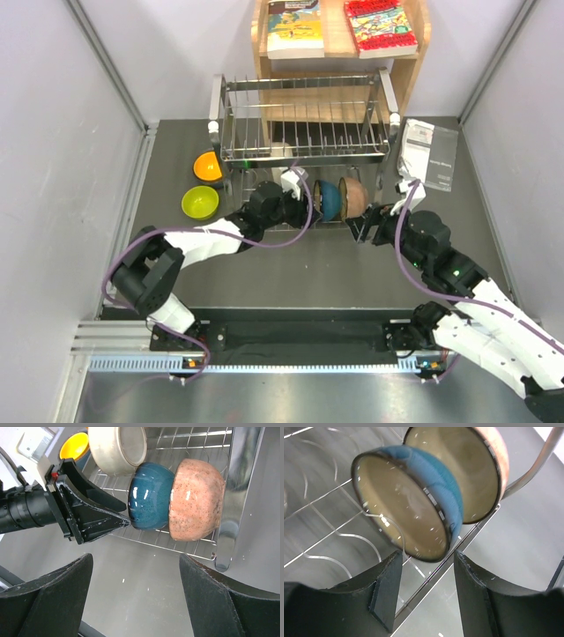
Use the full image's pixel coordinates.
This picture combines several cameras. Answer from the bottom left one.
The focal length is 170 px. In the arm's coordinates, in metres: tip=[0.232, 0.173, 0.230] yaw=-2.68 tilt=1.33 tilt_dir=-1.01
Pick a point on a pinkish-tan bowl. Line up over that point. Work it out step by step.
Pinkish-tan bowl: pixel (196, 499)
Where the gripper would land: (180, 587)
Error right in the picture: about 0.058 m
Error up in the picture: about 0.084 m
Picture right, in the arm's axes = (cos(yaw), sin(yaw)) = (cos(-2.68), sin(-2.68)) = (-0.895, -0.445)
Picture up, in the arm's axes = (-sin(yaw), cos(yaw)) = (0.445, -0.895)
Move = error right * picture right + error up * picture up = 0.058 * (-0.895, -0.445) + 0.084 * (0.445, -0.895) = (-0.015, -0.101) m
Goal = tip + move = (0.232, 0.173) + (-0.015, -0.101) = (0.217, 0.072) m
Length of the move = sqrt((-0.015)^2 + (-0.101)^2) = 0.102 m
Lined up to begin with (within 0.02 m)? 0.102 >= 0.02, so no
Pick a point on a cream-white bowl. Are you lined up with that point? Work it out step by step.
Cream-white bowl: pixel (119, 446)
Where the gripper would land: (180, 587)
Error right in the picture: about -0.064 m
Error up in the picture: about 0.243 m
Picture right, in the arm's axes = (cos(yaw), sin(yaw)) = (cos(-2.68), sin(-2.68)) = (-0.895, -0.445)
Picture up, in the arm's axes = (-sin(yaw), cos(yaw)) = (0.445, -0.895)
Move = error right * picture right + error up * picture up = -0.064 * (-0.895, -0.445) + 0.243 * (0.445, -0.895) = (0.165, -0.189) m
Goal = tip + move = (0.232, 0.173) + (0.165, -0.189) = (0.397, -0.016) m
Length of the move = sqrt(0.165^2 + (-0.189)^2) = 0.251 m
Lined up (within 0.02 m)? 0.251 >= 0.02, so no
